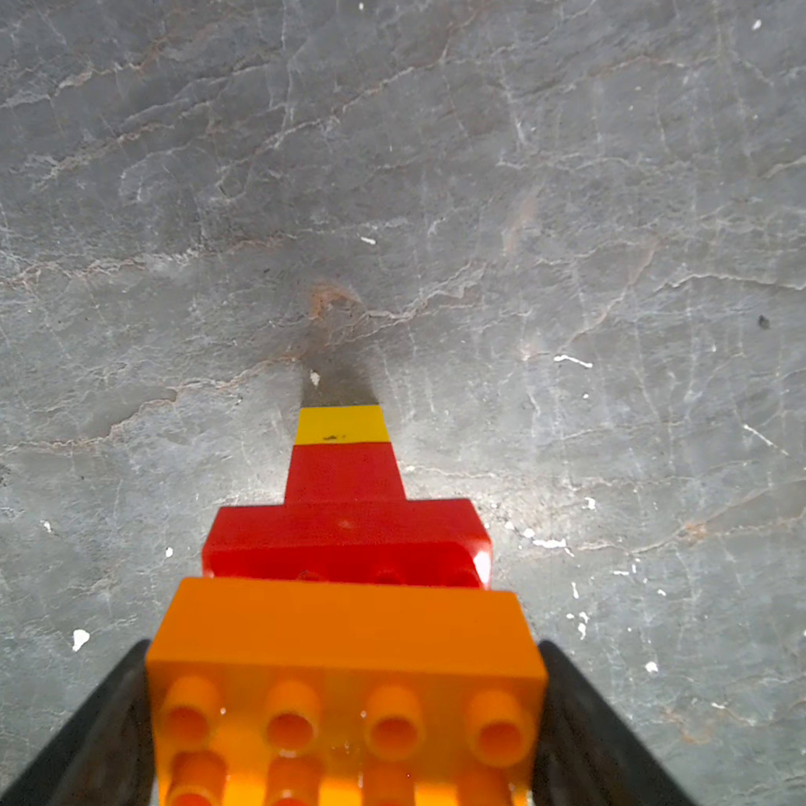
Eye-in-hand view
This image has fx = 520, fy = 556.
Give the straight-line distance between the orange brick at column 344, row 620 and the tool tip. 0.012m
